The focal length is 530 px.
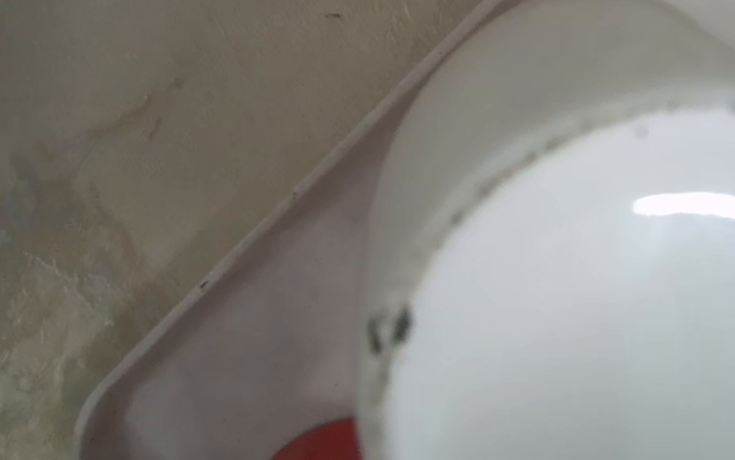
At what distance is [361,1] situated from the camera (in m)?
0.13

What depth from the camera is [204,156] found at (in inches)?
6.21

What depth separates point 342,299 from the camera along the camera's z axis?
15.7cm

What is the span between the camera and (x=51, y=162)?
17.3 centimetres

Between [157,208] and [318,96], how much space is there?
57 mm

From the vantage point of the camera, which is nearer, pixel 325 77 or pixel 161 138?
pixel 325 77

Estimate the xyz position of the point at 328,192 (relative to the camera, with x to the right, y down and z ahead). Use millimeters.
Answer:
(-9, -10, 148)

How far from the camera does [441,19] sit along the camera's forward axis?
12.5 cm

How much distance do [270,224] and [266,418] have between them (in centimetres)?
5.7

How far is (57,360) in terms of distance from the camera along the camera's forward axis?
196 millimetres

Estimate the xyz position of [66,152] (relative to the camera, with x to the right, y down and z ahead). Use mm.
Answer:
(-80, -22, 171)

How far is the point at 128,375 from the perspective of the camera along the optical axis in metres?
0.19

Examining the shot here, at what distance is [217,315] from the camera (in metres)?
0.17

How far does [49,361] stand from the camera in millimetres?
197

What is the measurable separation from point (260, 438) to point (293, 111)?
94 mm

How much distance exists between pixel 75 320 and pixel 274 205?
7.5 cm

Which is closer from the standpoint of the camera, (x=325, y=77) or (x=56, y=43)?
(x=325, y=77)

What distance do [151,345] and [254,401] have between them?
1.33 inches

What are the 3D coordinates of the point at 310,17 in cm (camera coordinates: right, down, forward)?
(-1.4, -5.0, 13.6)

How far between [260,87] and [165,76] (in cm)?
2.6
